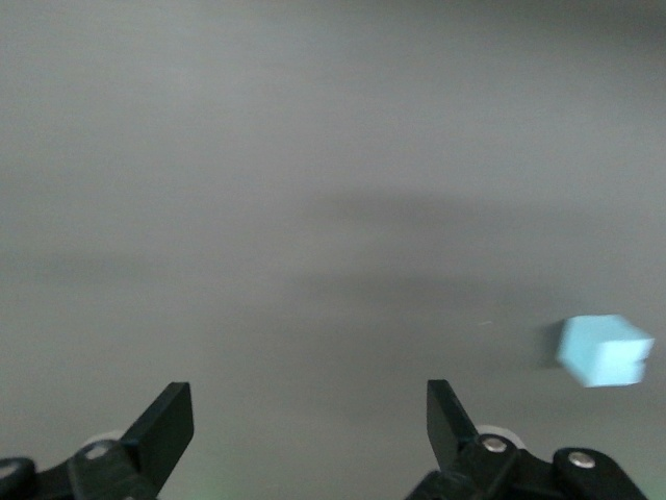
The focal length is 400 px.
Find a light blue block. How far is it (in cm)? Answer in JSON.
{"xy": [605, 351], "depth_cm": 46.4}
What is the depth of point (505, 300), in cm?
49.5
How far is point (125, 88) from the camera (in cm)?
39.2
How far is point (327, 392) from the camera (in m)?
0.524
